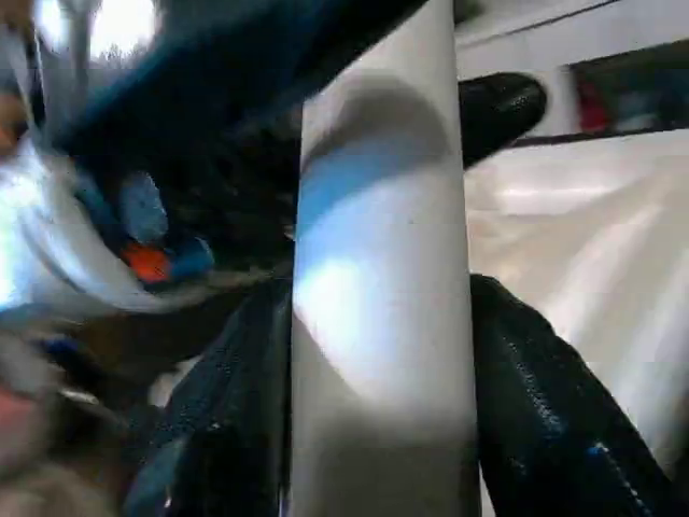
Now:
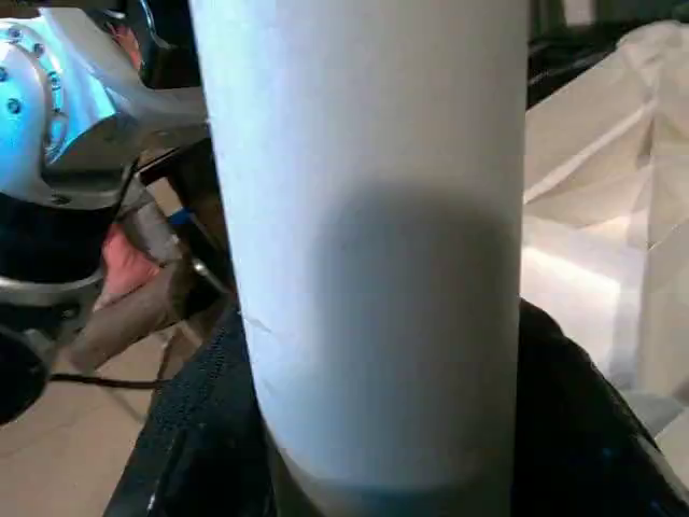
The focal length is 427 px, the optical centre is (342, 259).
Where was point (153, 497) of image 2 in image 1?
on the gripper
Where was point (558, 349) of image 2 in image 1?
on the gripper
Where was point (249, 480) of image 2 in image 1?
on the gripper
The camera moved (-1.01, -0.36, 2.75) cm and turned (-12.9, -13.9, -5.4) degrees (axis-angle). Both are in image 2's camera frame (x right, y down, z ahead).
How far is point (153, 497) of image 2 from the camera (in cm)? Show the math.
Same point in image 1: it moves with the camera, so can't triangulate
Depth by eye ≈ 5.3 cm
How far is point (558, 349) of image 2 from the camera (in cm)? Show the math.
Same point in image 1: it moves with the camera, so can't triangulate
Depth by eye ≈ 7.2 cm
